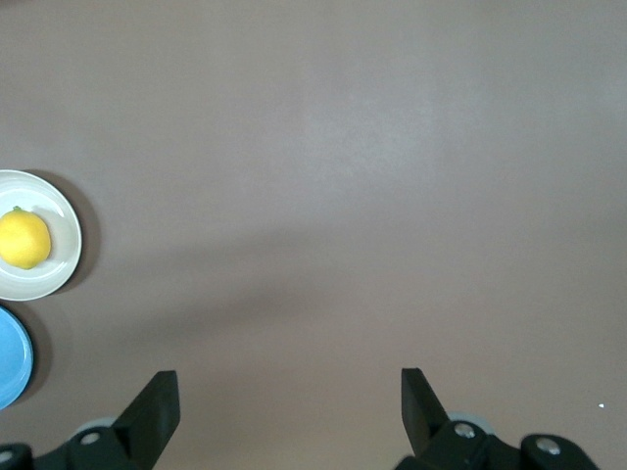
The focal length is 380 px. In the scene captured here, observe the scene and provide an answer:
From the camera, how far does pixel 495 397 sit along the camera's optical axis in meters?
0.631

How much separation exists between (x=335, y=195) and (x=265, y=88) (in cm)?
19.1

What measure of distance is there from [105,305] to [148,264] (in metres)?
0.099

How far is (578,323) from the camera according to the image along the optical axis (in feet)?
2.030

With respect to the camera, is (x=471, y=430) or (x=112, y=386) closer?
(x=471, y=430)

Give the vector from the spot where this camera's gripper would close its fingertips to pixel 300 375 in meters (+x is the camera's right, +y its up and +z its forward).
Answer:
(-0.015, -0.168, 0.456)

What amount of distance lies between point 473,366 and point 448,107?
1.378ft

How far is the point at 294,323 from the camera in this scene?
1.999ft

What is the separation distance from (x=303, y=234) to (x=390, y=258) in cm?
14.3

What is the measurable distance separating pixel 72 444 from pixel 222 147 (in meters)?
0.517

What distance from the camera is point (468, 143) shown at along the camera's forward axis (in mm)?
581

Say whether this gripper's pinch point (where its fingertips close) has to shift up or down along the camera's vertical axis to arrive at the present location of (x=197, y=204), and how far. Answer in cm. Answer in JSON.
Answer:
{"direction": "up", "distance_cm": 11.0}

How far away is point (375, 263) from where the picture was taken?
0.601 meters

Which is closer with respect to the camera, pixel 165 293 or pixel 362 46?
pixel 362 46

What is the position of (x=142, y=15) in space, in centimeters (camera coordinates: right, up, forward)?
(-25.4, 32.5, 55.1)

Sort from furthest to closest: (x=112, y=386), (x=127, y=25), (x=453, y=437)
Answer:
(x=112, y=386) → (x=127, y=25) → (x=453, y=437)

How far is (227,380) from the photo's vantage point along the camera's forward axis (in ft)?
2.027

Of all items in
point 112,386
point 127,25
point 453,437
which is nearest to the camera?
point 453,437

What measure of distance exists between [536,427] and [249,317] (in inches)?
20.50

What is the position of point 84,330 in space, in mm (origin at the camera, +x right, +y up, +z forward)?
(-372, -151, 605)

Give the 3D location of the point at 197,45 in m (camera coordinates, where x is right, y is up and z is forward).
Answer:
(-0.175, 0.283, 0.557)

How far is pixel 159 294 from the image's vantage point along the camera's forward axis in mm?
600

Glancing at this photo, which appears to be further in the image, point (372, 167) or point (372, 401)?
point (372, 401)

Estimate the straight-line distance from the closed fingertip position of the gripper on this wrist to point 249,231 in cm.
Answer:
44.3

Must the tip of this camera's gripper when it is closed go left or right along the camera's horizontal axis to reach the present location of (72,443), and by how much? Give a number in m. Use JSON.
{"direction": "left", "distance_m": 0.055}

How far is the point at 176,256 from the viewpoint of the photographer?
0.594 metres

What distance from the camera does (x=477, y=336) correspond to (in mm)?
618
